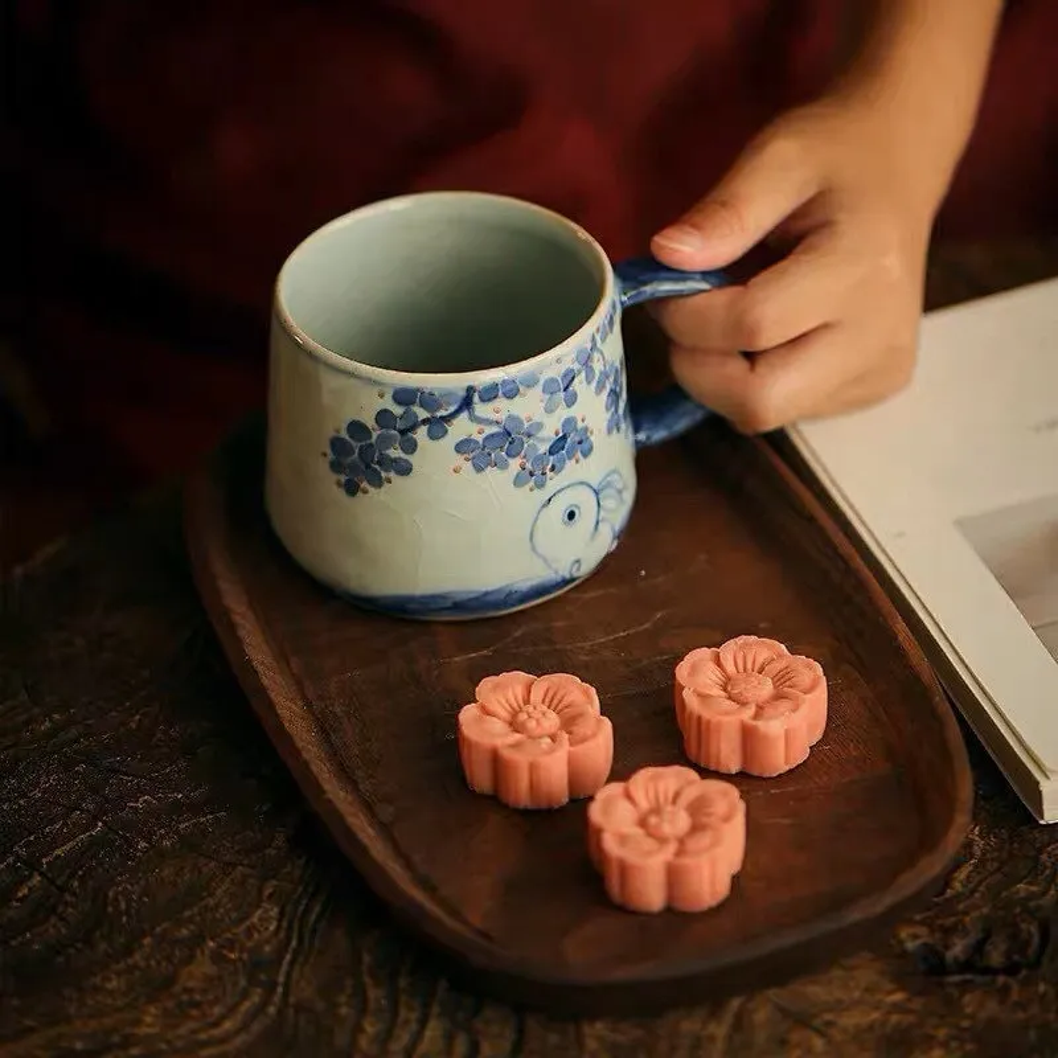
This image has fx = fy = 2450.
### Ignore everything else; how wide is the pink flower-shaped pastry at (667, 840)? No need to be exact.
About 37 mm.

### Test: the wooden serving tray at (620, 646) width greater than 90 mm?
Yes.

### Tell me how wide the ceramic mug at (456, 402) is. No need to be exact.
About 112 mm.

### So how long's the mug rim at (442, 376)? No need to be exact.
About 86 mm.

